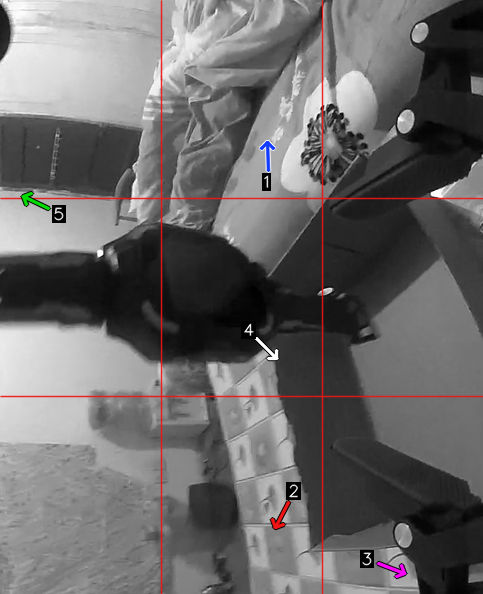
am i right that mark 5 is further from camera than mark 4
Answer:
Yes.
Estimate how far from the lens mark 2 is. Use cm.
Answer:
Roughly 49.2 cm.
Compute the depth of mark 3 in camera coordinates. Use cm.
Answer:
Roughly 25.3 cm.
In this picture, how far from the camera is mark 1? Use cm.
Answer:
Roughly 62.6 cm.
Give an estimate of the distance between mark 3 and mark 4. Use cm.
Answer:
Roughly 30.0 cm.
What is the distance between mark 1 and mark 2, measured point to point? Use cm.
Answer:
Roughly 71.2 cm.
